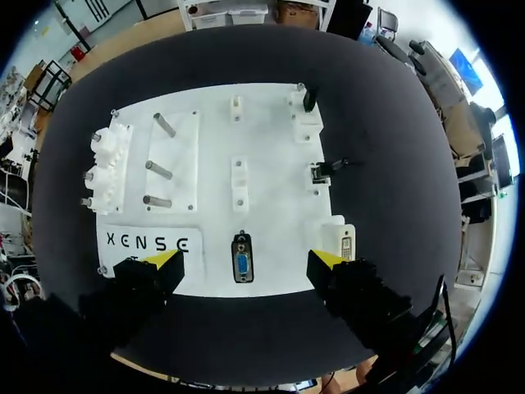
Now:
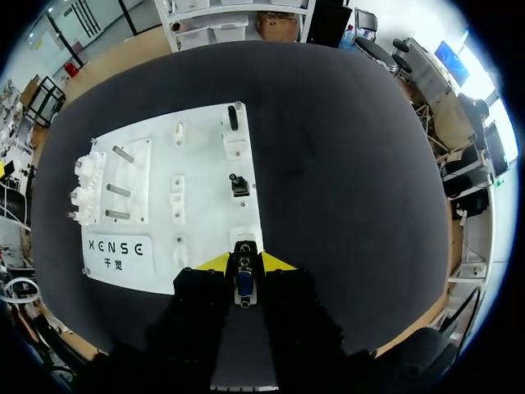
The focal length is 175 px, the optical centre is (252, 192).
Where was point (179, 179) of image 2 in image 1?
[240, 160]
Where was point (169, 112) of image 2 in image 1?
[218, 85]
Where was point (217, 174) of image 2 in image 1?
[286, 157]
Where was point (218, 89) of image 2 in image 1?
[272, 67]
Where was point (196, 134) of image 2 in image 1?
[257, 111]
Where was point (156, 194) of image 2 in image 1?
[208, 177]
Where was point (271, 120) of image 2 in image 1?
[331, 107]
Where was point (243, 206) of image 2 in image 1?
[316, 195]
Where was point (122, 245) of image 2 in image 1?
[158, 240]
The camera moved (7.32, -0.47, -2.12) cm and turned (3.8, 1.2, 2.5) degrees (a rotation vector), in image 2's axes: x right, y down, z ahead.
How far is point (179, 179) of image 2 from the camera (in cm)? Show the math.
Same point in image 1: (240, 160)
Lens distortion: too large to triangulate
Depth: about 20.2 cm
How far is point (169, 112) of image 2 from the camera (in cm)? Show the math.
Same point in image 1: (218, 85)
Lens distortion: too large to triangulate
Depth: about 23.6 cm
